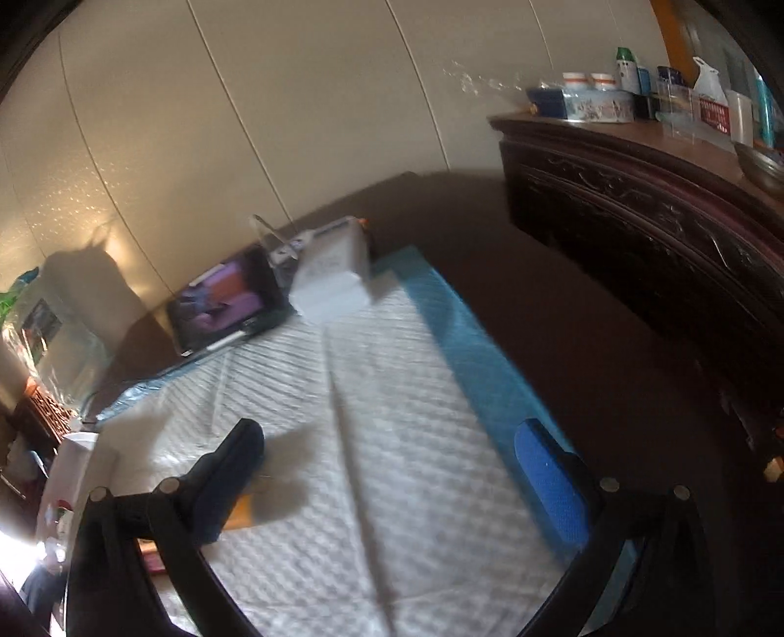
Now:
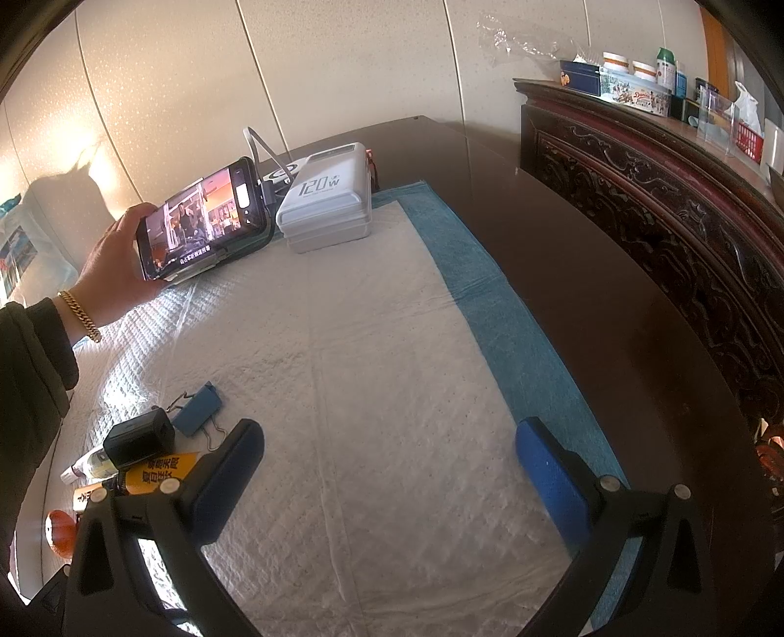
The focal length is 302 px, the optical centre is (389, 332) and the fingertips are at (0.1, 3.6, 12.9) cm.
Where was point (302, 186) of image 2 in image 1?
[308, 268]
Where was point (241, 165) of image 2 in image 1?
[253, 252]
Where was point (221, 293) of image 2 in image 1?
[251, 365]
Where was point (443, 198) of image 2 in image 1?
[430, 262]
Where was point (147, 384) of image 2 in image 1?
[194, 446]
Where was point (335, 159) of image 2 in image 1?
[333, 237]
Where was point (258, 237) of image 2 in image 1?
[276, 314]
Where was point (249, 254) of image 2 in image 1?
[270, 329]
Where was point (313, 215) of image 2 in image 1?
[320, 294]
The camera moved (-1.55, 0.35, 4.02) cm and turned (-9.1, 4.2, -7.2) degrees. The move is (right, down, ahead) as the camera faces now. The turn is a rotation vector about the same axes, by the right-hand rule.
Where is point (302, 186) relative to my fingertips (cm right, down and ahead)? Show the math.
Same point in image 1: (308, 268)
Lens distortion: too large to triangulate
Estimated depth ~ 21.9 cm
Right of the camera ~ -7.1 cm
Down from the camera ~ -11.9 cm
Offset = (right, down, depth) - fingertips = (-7.1, -11.9, 21.9) - (0.1, 3.6, 12.9) = (-7.2, -15.5, 9.0) cm
Is that point where the fingertips would close? no
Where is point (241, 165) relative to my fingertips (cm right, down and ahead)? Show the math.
Same point in image 1: (253, 252)
Lens distortion: too large to triangulate
Estimated depth ~ 20.9 cm
Right of the camera ~ -12.8 cm
Down from the camera ~ -14.5 cm
Offset = (right, down, depth) - fingertips = (-12.8, -14.5, 20.9) - (0.1, 3.6, 12.9) = (-12.9, -18.1, 8.0) cm
Is that point where the fingertips would close? no
